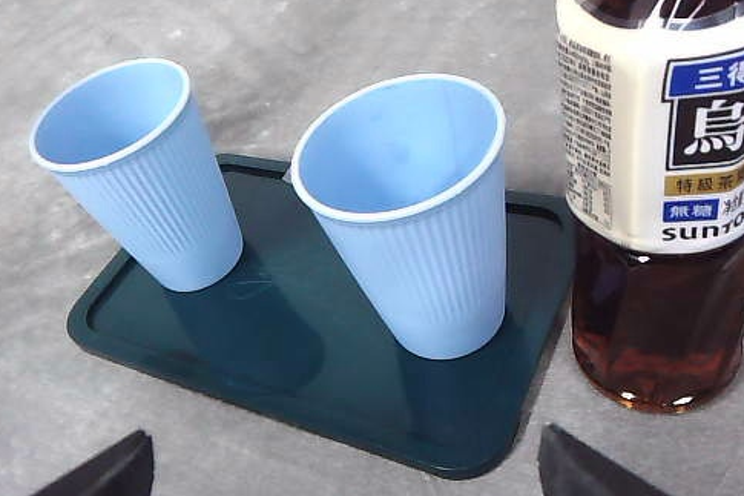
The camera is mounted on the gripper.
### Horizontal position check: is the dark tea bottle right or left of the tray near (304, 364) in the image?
right

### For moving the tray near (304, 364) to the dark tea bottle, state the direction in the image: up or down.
up

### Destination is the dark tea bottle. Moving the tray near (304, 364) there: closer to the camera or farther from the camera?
closer

